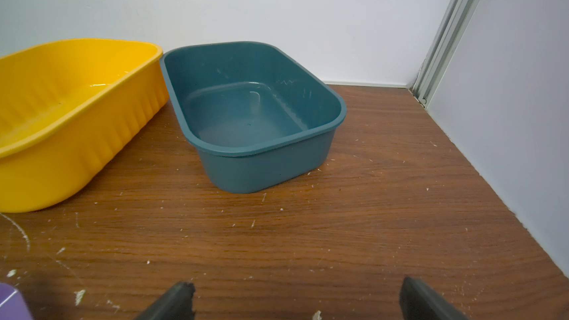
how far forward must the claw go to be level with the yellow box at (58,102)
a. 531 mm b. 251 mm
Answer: b
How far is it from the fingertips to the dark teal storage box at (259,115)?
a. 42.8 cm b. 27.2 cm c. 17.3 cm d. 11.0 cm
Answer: b
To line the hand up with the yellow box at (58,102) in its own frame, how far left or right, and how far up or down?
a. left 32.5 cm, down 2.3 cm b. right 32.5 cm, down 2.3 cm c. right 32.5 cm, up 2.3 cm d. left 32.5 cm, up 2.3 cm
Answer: d
